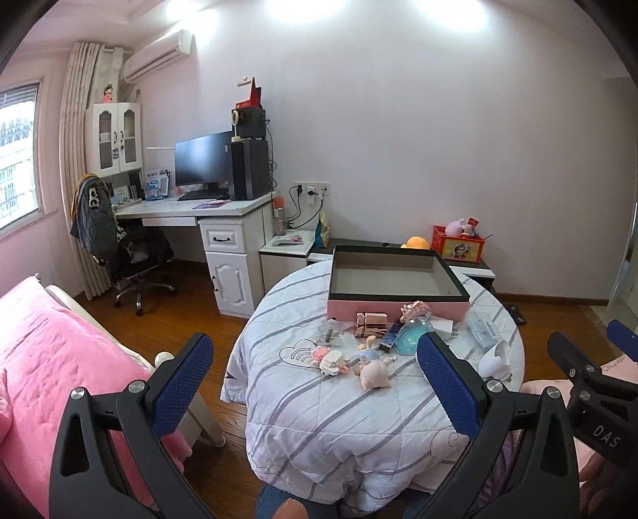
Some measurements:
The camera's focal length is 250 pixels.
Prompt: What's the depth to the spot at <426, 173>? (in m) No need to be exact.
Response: 1.4

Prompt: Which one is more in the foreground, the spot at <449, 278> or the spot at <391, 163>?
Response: spot at <449, 278>

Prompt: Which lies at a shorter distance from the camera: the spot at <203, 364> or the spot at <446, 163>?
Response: spot at <203, 364>

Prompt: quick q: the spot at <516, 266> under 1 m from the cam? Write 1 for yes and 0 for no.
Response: 0

